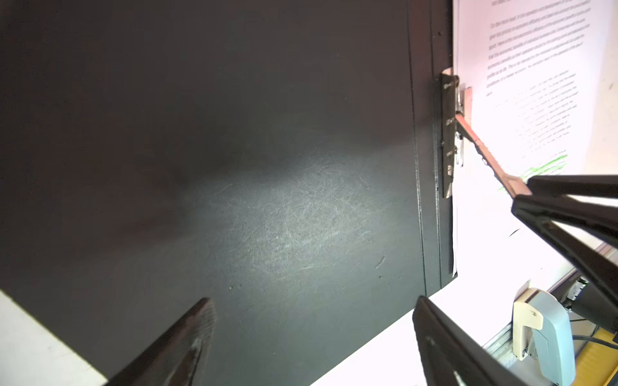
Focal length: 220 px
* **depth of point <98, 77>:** 9 centimeters
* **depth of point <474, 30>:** 15 centimeters
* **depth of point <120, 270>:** 11 centimeters
